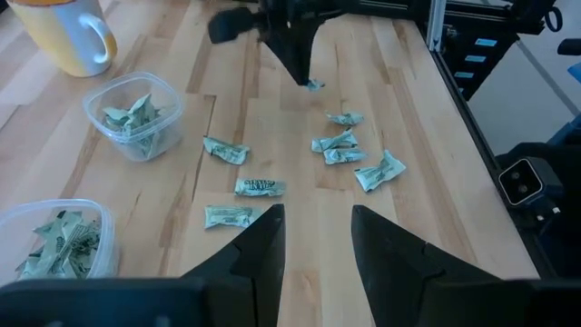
Which side of the pale green-and-white wrapper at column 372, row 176 is its far side from the gripper, left or right, as the camera sees it?

Right

If someone meant to list the handle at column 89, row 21 and the pale green-and-white wrapper from right to left but mistakenly went left to right, which would they name first, the handle or the pale green-and-white wrapper?

The handle

If the handle were slid straight up to the top edge of the photo, would it still be in the right half?

No

